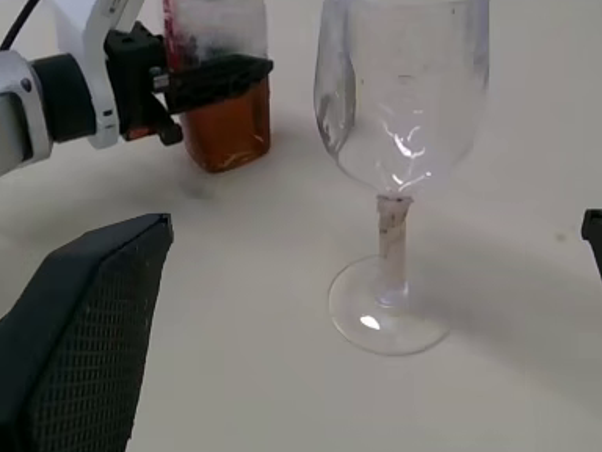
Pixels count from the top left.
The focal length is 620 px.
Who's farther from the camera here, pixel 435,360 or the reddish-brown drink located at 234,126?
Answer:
the reddish-brown drink located at 234,126
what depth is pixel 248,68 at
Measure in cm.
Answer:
37.0 centimetres
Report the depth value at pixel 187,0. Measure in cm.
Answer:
33.2 centimetres
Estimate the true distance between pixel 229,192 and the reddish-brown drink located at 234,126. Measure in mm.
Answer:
47 millimetres
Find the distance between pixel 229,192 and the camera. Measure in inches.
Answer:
16.6 inches
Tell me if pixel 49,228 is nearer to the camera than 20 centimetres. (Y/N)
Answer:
N
